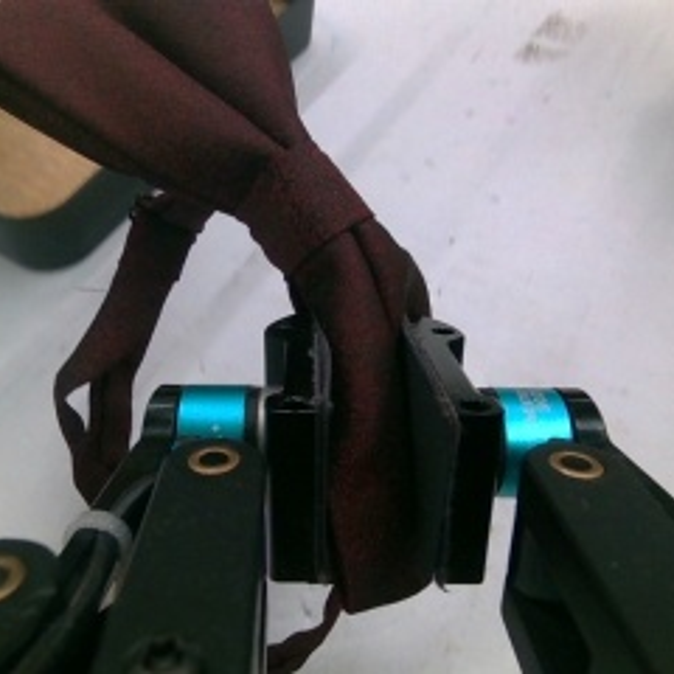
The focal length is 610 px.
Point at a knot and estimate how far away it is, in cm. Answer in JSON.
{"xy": [301, 203], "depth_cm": 8.3}
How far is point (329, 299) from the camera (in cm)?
8.4
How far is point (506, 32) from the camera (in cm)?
32.5
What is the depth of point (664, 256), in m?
0.24
